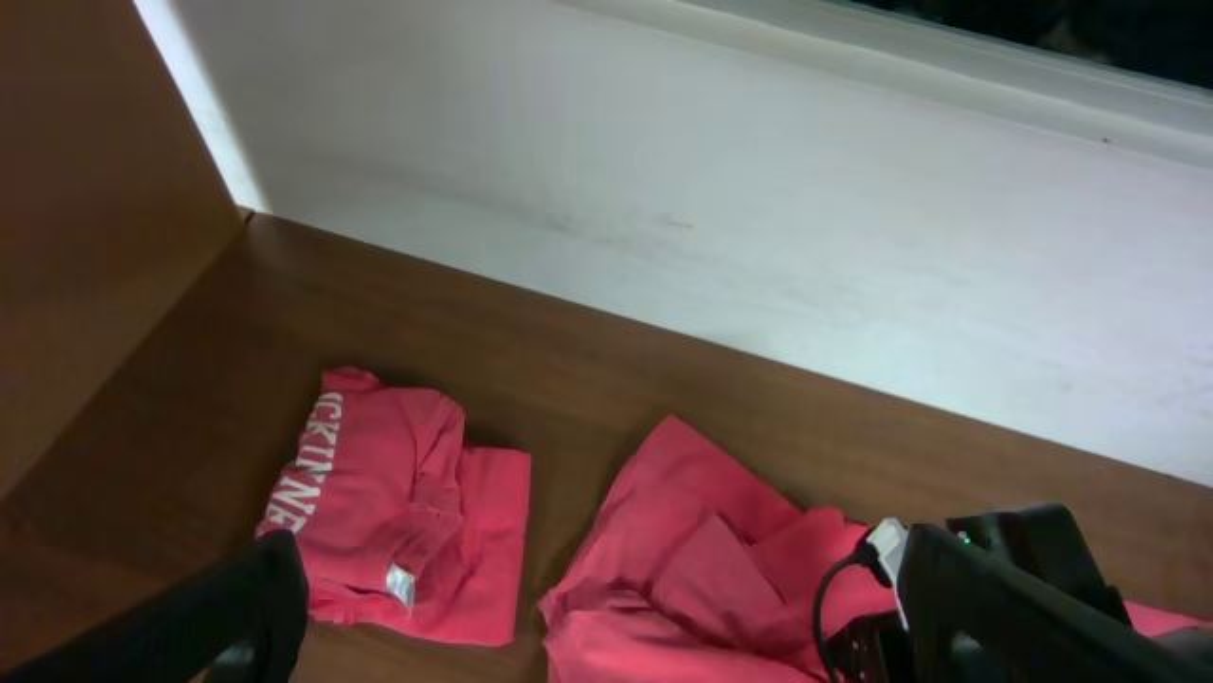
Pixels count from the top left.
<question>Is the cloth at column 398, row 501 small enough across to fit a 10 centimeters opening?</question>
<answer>no</answer>
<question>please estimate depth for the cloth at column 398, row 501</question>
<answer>Its depth is about 21.9 inches.</answer>
